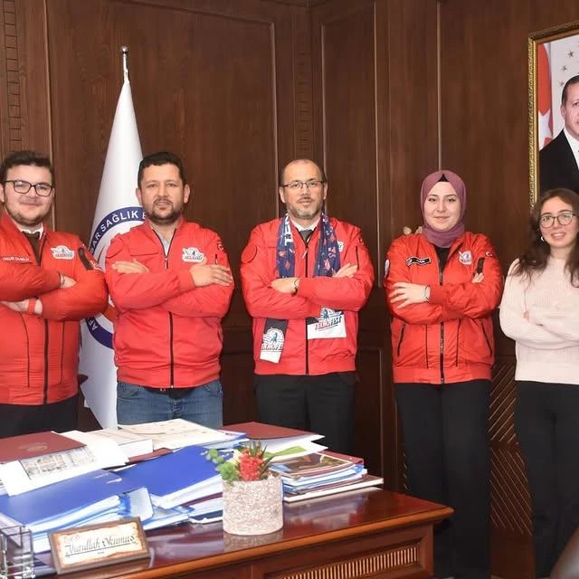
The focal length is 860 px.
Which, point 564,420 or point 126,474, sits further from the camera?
point 564,420

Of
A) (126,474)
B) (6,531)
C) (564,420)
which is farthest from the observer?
(564,420)

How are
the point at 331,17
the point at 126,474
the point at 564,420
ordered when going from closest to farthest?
the point at 126,474, the point at 564,420, the point at 331,17

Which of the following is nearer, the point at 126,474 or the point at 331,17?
the point at 126,474

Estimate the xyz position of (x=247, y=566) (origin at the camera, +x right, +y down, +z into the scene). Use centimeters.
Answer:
(-7, 48, 149)

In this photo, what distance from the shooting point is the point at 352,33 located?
4.56m

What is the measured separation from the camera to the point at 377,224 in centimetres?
441

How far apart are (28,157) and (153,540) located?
7.35 ft

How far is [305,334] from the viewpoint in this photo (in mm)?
3570

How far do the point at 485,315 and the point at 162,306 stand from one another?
4.35 feet

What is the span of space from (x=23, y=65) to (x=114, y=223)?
32.2 inches

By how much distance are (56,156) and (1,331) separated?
1124 millimetres

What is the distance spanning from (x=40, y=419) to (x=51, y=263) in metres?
0.62

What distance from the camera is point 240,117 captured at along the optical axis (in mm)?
4609

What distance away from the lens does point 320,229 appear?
3.72 meters

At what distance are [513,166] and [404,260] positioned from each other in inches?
29.8

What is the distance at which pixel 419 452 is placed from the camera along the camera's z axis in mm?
3584

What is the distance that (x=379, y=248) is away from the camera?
4383 mm

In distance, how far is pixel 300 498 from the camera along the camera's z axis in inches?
68.8

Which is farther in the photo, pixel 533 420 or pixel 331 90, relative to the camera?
pixel 331 90

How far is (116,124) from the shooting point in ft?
13.3

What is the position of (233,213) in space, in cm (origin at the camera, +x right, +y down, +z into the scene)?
(-30, -40, 458)

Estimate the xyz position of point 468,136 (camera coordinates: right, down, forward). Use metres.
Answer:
(0.87, -0.75, 4.18)
